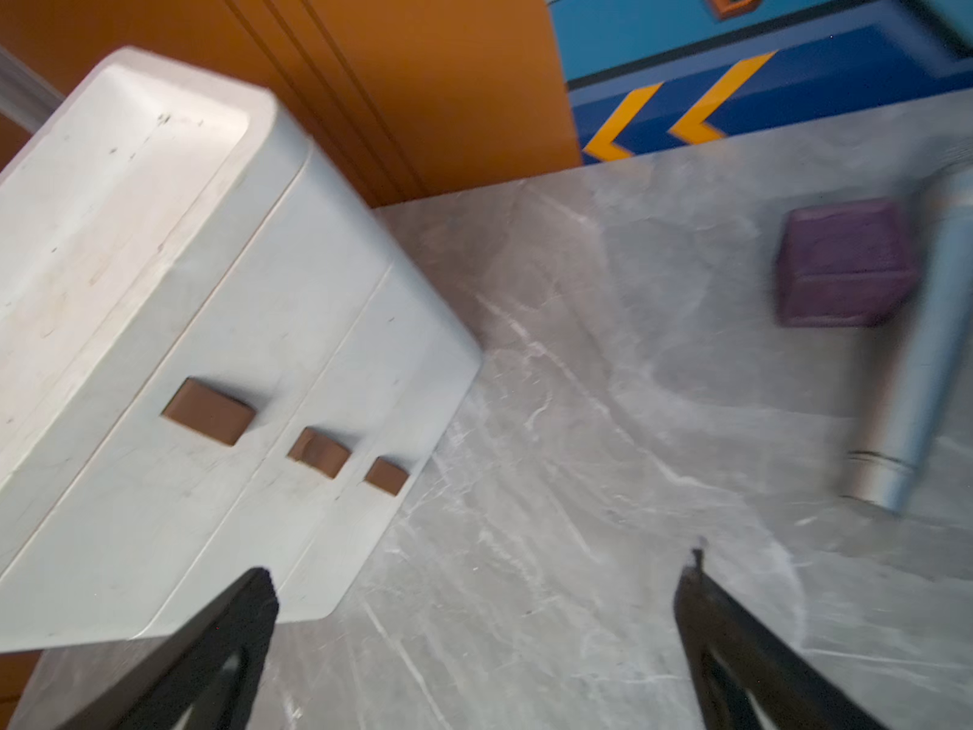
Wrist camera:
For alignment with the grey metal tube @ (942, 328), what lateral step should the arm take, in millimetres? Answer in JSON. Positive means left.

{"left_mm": -266}

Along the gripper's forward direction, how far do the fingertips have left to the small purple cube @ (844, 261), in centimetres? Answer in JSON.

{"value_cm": 18.4}

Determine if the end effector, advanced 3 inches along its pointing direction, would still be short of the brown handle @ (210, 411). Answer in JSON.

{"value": true}

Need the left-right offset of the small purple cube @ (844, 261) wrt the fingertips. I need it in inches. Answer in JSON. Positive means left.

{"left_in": -8.8}

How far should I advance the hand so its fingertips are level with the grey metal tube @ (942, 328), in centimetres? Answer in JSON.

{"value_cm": 15.5}

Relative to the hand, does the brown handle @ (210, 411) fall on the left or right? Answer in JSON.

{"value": "left"}

